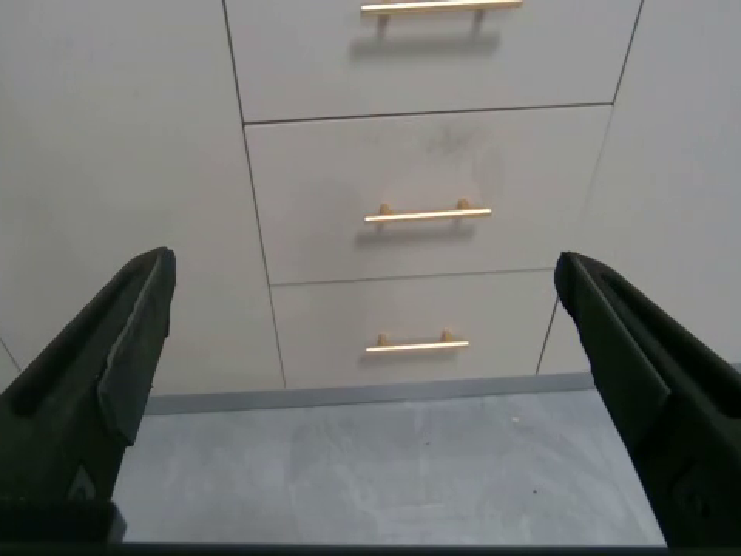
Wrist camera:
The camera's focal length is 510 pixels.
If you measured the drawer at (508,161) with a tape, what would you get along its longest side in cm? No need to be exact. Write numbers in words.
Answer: forty-two centimetres
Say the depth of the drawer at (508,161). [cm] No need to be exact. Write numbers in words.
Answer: sixty-two centimetres
